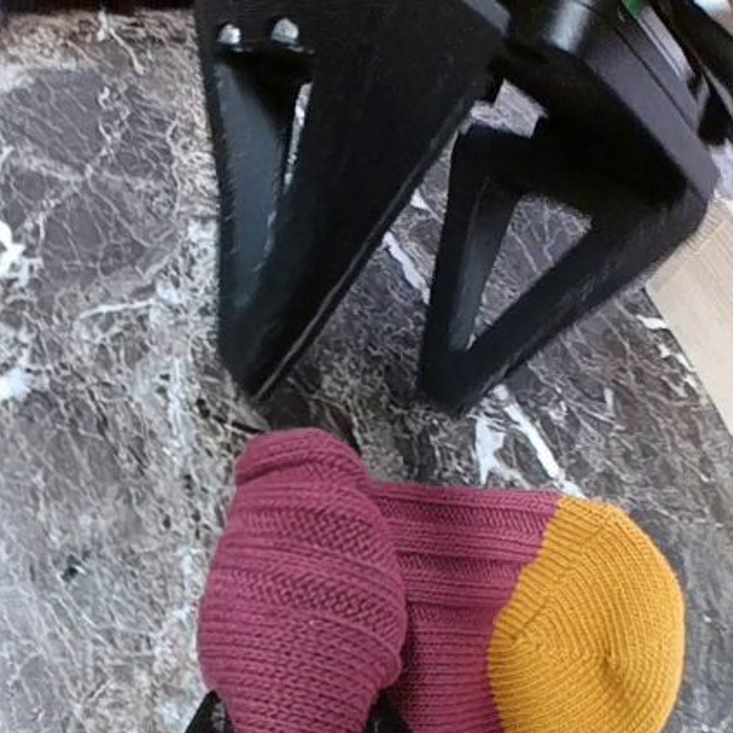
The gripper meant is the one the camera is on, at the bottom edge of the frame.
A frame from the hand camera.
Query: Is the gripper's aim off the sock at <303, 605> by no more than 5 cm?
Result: yes
